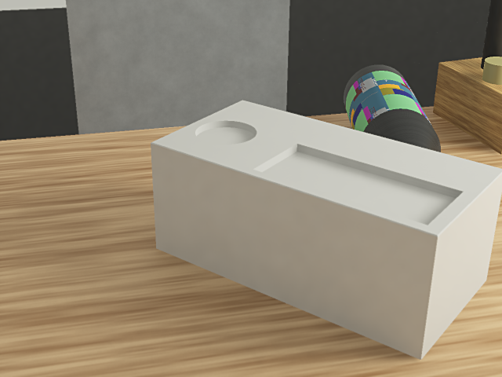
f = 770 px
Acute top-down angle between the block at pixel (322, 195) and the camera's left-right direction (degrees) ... 36°
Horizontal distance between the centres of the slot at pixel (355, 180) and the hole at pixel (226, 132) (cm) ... 8.7 cm
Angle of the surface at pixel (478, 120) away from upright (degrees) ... 0°
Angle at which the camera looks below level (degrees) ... 27°
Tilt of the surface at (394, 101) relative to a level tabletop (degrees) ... 4°
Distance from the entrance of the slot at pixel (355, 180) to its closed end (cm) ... 0.5 cm
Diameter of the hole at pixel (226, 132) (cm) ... 3.4 cm
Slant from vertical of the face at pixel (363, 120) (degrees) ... 28°
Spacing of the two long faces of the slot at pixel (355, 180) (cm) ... 4.0 cm
